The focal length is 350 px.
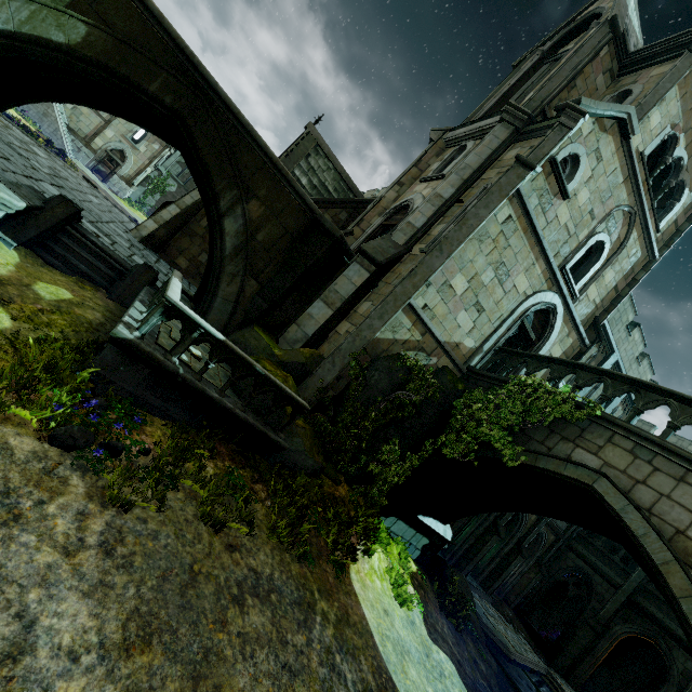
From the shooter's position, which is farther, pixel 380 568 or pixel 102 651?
pixel 380 568

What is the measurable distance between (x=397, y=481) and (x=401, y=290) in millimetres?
5366

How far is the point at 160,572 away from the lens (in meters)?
4.16

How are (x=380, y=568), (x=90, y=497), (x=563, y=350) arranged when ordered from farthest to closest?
(x=563, y=350)
(x=380, y=568)
(x=90, y=497)

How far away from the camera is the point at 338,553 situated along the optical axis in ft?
23.9

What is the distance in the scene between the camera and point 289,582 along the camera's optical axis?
562cm

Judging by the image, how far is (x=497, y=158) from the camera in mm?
12164

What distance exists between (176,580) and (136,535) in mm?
735

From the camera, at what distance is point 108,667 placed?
3.13m

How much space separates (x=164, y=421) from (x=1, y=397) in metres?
2.52

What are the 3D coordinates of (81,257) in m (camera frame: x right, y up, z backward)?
(-6.61, 2.20, -8.66)

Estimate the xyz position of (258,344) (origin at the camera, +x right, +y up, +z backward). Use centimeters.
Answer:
(-237, 4, -943)

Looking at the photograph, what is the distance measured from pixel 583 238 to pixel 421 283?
22.7ft

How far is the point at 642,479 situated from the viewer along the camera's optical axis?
6.79m

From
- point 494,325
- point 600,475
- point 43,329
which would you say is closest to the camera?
point 43,329

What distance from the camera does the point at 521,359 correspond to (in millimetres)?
10508

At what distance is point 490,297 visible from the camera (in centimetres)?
1086

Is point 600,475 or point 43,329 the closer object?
point 43,329

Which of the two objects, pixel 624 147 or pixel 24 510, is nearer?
pixel 24 510

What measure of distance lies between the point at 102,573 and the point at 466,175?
43.3 ft

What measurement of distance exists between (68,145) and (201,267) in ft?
83.4

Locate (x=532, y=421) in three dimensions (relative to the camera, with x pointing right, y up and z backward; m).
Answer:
(4.63, -1.86, -8.59)

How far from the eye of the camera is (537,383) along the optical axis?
9023 millimetres
